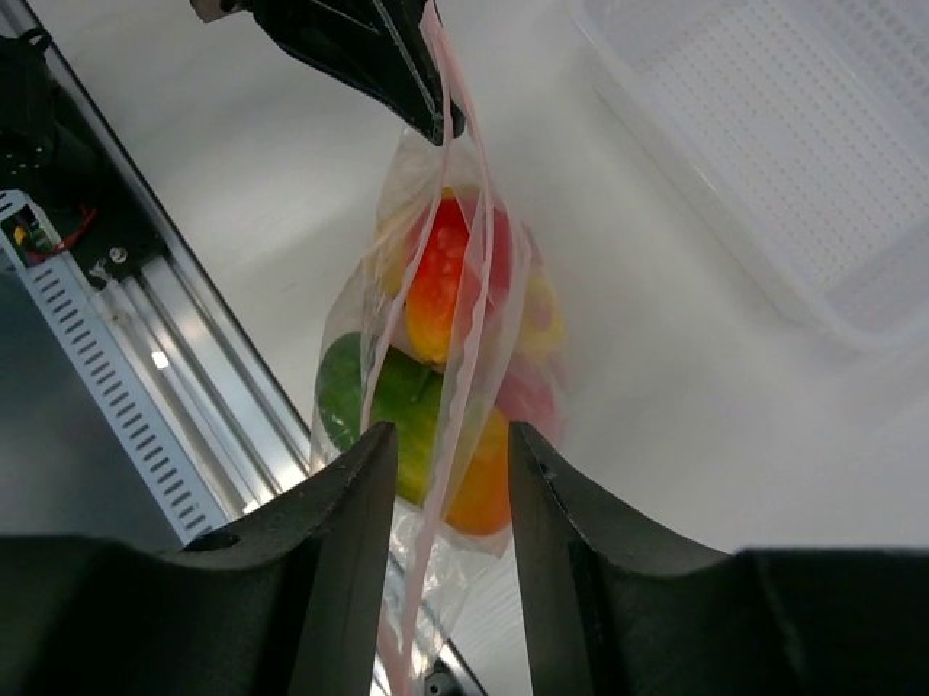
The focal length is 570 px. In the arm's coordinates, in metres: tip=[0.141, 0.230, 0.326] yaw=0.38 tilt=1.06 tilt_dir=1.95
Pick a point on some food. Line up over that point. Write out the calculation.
Food: pixel (408, 392)
Spot straight below the gripper: (454, 450)
Offset right in the image ~ -0.021 m
Offset up in the image ~ 0.022 m
Image right, in the arm's axes = (cos(yaw), sin(yaw)) = (cos(0.38), sin(0.38)) = (0.929, 0.371)
Image up, in the arm's axes = (-sin(yaw), cos(yaw)) = (-0.371, 0.929)
Move = offset right * image right + offset up * image up = -0.021 * (0.929, 0.371) + 0.022 * (-0.371, 0.929) = (-0.028, 0.013) m
Goal = tip + move = (0.141, 0.230) + (-0.028, 0.013) = (0.113, 0.243) m
Distance to move = sqrt((-0.028)**2 + 0.013**2) = 0.031 m
Lined up to begin with (within 0.02 m)? 0.031 >= 0.02, so no
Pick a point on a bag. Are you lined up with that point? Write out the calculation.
Bag: pixel (450, 264)
Spot straight below the gripper: (454, 450)
Offset right in the image ~ -0.002 m
Offset up in the image ~ 0.074 m
Image right, in the arm's axes = (cos(yaw), sin(yaw)) = (cos(0.38), sin(0.38)) = (0.929, 0.371)
Image up, in the arm's axes = (-sin(yaw), cos(yaw)) = (-0.371, 0.929)
Move = offset right * image right + offset up * image up = -0.002 * (0.929, 0.371) + 0.074 * (-0.371, 0.929) = (-0.029, 0.068) m
Goal = tip + move = (0.141, 0.230) + (-0.029, 0.068) = (0.112, 0.298) m
Distance to move = sqrt((-0.029)**2 + 0.068**2) = 0.074 m
Lined up (within 0.02 m)? 0.074 >= 0.02, so no
